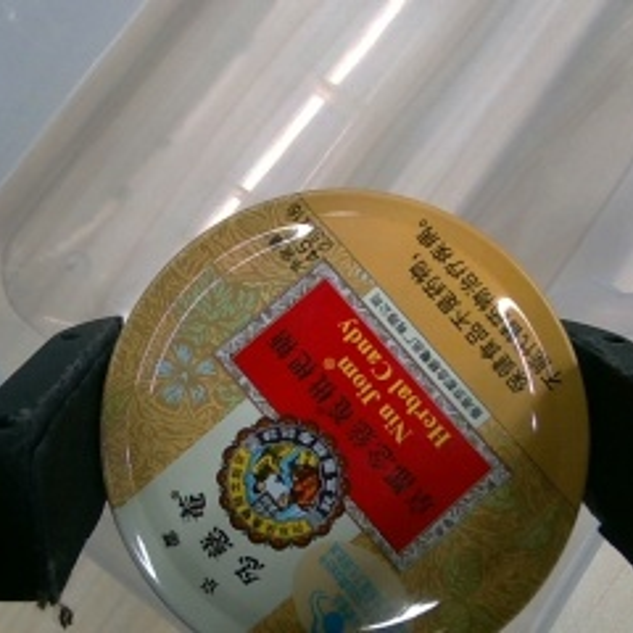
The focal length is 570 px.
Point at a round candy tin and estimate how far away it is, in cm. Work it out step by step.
Location: (346, 425)
Edge pixels: (104, 410), (584, 410)
Apparent size = 584 − 104 = 480 px
True size ≈ 6.6 cm
Depth = focal length × true size / apparent size = 570 × 6.6 / 480 = 7.8 cm
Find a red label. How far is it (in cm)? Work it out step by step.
Location: (317, 362)
Edge pixels: (279, 320), (444, 511)
Apparent size = √((444 − 279)² + (511 − 320)²) = 252 px
True size ≈ 3.4 cm
Depth = focal length × true size / apparent size = 570 × 3.4 / 252 = 7.7 cm
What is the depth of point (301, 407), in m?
0.077
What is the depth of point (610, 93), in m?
0.216
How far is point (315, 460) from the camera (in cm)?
7.6
